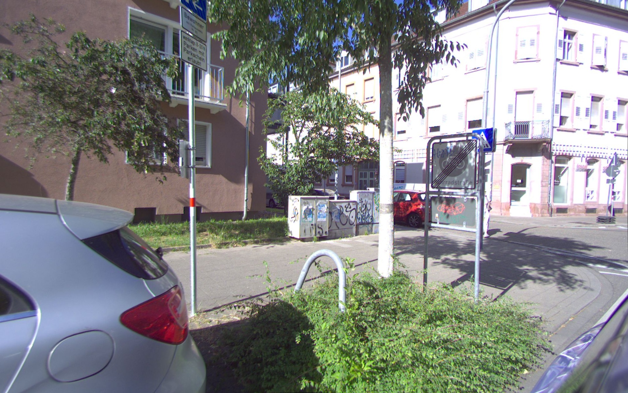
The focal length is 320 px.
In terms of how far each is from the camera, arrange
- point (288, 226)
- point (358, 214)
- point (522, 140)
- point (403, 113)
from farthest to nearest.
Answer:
point (522, 140), point (358, 214), point (288, 226), point (403, 113)

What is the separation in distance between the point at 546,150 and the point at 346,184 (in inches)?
594

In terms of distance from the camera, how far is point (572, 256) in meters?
7.83

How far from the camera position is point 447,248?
798cm

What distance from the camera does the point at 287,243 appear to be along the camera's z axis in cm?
784

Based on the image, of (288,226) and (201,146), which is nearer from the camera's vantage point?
(288,226)

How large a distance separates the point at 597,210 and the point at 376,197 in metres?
18.5

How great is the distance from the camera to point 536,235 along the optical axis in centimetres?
1096

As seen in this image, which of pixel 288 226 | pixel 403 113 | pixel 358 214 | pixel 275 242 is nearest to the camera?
pixel 403 113

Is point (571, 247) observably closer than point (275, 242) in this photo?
No

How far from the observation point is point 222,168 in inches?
424

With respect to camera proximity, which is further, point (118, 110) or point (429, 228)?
point (118, 110)

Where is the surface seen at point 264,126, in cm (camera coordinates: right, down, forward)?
(-163, -229, 1167)

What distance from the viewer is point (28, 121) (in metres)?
6.13

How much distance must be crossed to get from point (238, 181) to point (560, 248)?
9711 millimetres

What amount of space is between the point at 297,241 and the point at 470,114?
57.9 ft

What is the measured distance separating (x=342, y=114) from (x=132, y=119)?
3.76 m

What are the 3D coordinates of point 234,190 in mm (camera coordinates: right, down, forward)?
(-2567, -75, 11075)

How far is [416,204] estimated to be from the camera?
13.3m

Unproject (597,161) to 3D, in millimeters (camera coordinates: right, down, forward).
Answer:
(17874, -1830, 20157)

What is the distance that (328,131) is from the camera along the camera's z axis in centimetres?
991

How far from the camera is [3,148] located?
7453mm

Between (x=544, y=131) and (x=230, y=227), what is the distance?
61.0 ft
